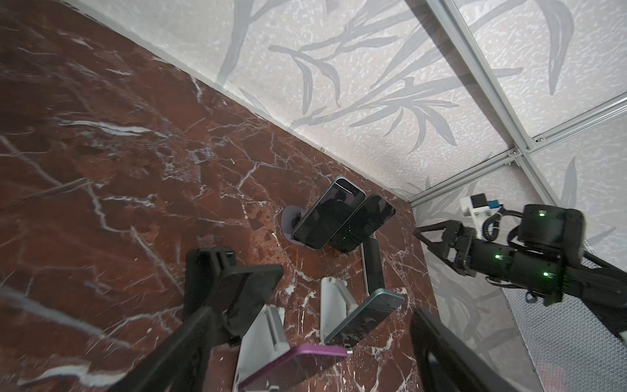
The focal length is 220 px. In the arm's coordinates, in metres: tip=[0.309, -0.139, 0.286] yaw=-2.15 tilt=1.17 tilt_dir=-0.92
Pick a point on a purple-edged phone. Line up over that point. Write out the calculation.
Purple-edged phone: at (305, 360)
Going straight down, the gripper lands at: (171, 343)
Gap right in the picture ≈ 0.106 m
Gap up in the picture ≈ -0.016 m
Picture right, in the arm's axes = (cos(yaw), sin(yaw)) = (cos(-2.15), sin(-2.15)) = (-0.547, -0.837)
Picture up, in the arm's axes = (-sin(yaw), cos(yaw)) = (0.837, -0.547)
Move = gap right × picture right + gap up × picture up = 0.106 × (-0.547, -0.837) + (-0.016) × (0.837, -0.547) = (-0.071, -0.080) m
Goal = tip + move = (0.309, -0.139) + (-0.071, -0.080) = (0.238, -0.219) m
Length of the move = √((-0.071)² + (-0.080)²) = 0.107 m
Lined up before the move (within 0.02 m)? 0.107 ≥ 0.02, so no
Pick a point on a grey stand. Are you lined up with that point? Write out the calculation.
Grey stand: at (336, 298)
Going straight down, the gripper lands at: (171, 343)
Gap right in the picture ≈ 0.277 m
Gap up in the picture ≈ 0.076 m
Picture right, in the arm's axes = (cos(yaw), sin(yaw)) = (cos(-2.15), sin(-2.15)) = (-0.547, -0.837)
Picture up, in the arm's axes = (-sin(yaw), cos(yaw)) = (0.837, -0.547)
Move = gap right × picture right + gap up × picture up = 0.277 × (-0.547, -0.837) + 0.076 × (0.837, -0.547) = (-0.088, -0.273) m
Goal = tip + move = (0.309, -0.139) + (-0.088, -0.273) = (0.221, -0.412) m
Length of the move = √((-0.088)² + (-0.273)²) = 0.287 m
Lined up (within 0.02 m)? 0.287 ≥ 0.02, so no
